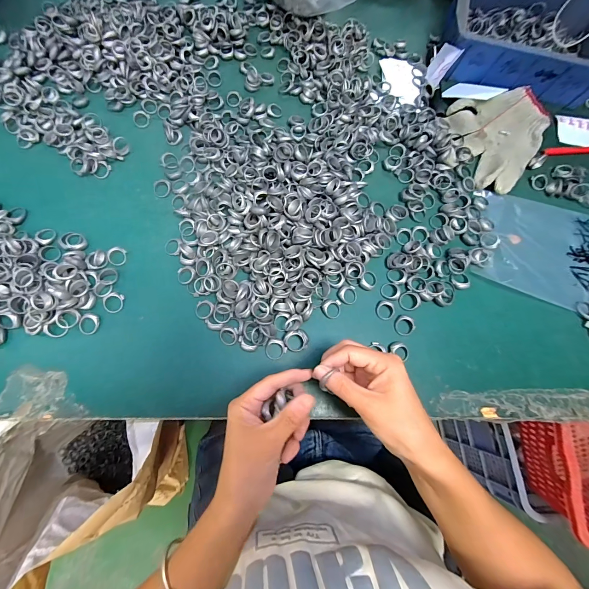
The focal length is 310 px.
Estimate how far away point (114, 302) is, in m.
0.35
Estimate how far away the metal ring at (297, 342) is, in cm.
35.1
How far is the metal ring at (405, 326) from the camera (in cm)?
36.4
